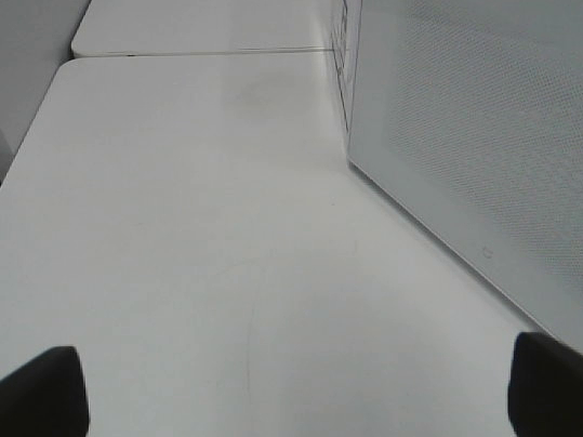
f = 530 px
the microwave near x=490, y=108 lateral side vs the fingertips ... Right
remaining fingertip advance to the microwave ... 26 centimetres
